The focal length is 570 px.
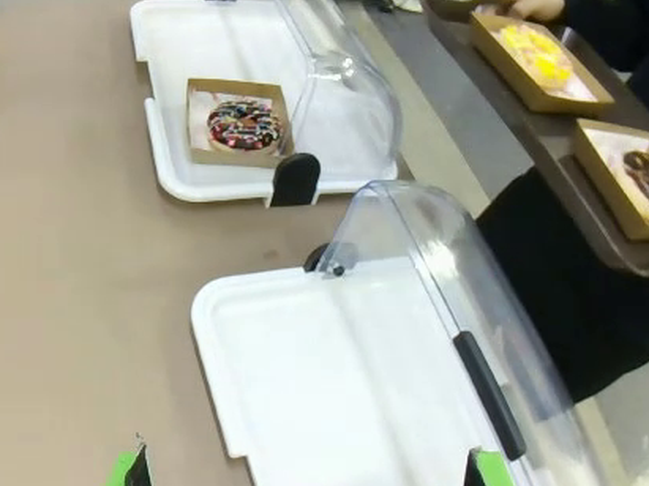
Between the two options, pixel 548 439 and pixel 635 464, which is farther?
pixel 635 464

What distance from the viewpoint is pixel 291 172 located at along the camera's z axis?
64.4 cm

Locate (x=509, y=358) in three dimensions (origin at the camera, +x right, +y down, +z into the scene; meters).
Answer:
(0.133, 0.081, 0.389)

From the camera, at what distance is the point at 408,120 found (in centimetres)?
247.5

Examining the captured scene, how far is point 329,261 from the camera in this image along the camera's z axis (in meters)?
0.570

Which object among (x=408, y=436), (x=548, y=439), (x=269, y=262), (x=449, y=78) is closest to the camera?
(x=548, y=439)

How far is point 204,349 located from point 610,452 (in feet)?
5.729

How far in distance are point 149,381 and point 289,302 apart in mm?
167

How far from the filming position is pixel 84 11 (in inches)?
33.56

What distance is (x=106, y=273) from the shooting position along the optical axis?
562 mm

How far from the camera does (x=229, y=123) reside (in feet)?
2.265

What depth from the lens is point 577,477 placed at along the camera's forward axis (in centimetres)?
35.6

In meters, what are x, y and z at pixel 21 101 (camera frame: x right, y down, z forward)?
(-0.405, -0.201, 0.687)

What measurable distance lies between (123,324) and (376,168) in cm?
37.6

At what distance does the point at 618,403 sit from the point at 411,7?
2.449 m

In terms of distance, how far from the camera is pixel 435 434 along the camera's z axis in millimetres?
544

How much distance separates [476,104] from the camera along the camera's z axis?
2736mm

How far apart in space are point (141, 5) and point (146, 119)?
0.862 ft

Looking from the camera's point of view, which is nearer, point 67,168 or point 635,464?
point 67,168

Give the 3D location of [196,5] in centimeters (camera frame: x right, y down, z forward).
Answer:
(-20.7, -40.1, 88.6)

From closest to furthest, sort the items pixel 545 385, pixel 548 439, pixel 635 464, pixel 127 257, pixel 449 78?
pixel 548 439
pixel 545 385
pixel 127 257
pixel 635 464
pixel 449 78

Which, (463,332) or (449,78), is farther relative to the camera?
(449,78)

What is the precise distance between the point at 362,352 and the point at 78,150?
1.371 ft
